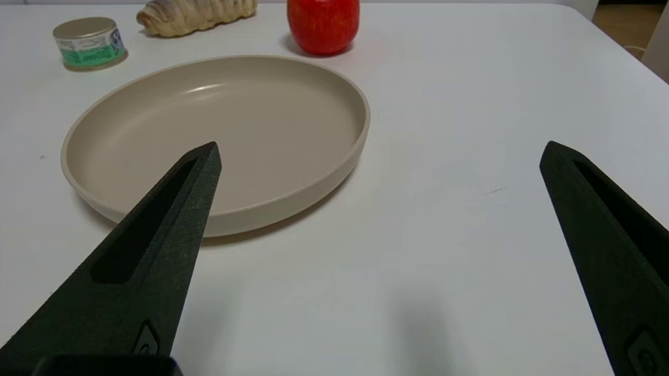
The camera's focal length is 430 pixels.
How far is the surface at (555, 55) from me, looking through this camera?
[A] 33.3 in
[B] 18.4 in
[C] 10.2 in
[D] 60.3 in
[B] 18.4 in
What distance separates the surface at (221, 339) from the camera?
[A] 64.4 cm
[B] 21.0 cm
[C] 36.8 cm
[B] 21.0 cm
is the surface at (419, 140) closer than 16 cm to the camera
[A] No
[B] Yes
[A] No
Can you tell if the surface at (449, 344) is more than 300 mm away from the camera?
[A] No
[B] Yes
[A] No
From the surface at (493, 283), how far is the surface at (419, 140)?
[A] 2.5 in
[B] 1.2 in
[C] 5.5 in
[C] 5.5 in
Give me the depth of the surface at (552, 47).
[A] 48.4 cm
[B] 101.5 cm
[A] 48.4 cm
